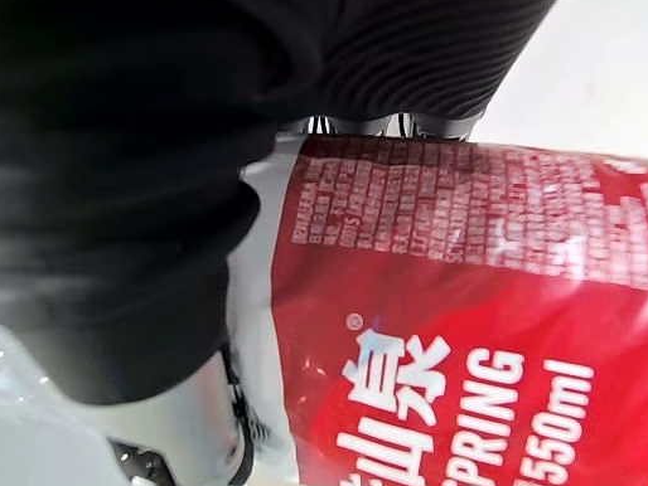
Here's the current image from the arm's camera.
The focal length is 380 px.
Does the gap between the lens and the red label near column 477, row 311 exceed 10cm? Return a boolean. False
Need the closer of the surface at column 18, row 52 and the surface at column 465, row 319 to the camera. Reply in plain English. The surface at column 18, row 52, by the look of it.
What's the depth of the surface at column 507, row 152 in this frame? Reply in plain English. The depth is 8.0cm.
